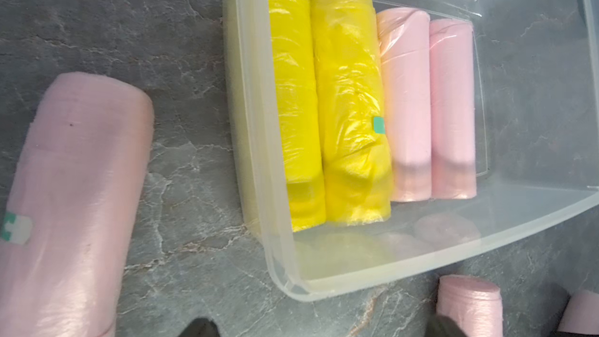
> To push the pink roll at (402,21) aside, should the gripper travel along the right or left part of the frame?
Right.
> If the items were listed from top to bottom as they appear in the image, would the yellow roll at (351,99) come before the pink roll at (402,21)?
No.
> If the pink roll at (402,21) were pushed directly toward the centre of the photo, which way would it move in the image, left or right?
Left.
